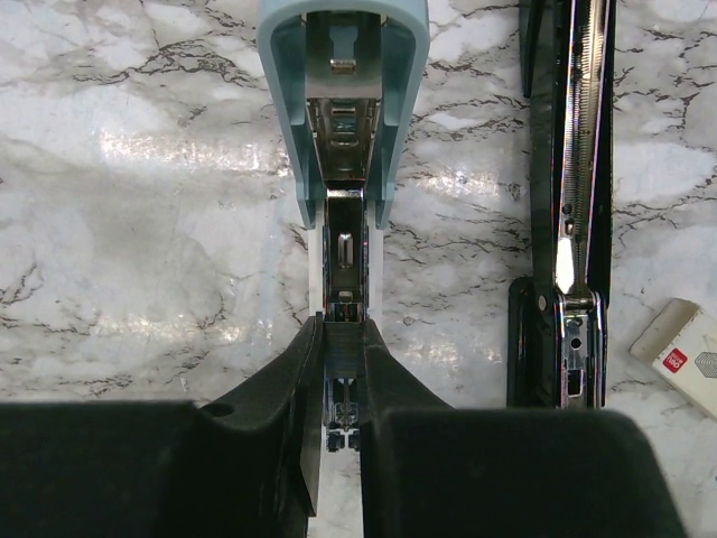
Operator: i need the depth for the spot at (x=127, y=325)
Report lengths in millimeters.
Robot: 185
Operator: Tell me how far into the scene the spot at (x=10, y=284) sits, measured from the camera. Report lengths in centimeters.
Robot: 18.0
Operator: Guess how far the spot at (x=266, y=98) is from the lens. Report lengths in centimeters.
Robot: 17.3
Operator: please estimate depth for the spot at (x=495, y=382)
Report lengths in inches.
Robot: 7.6
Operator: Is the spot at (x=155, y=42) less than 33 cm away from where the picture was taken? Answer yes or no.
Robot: Yes
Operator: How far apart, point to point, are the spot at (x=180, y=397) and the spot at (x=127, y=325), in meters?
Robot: 0.038
